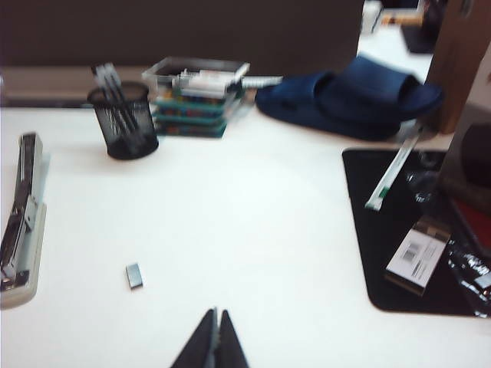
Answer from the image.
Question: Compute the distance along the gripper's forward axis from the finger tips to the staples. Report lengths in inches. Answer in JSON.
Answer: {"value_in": 8.0}

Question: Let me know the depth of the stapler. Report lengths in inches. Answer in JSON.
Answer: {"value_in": 16.3}

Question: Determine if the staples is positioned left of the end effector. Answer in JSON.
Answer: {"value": true}

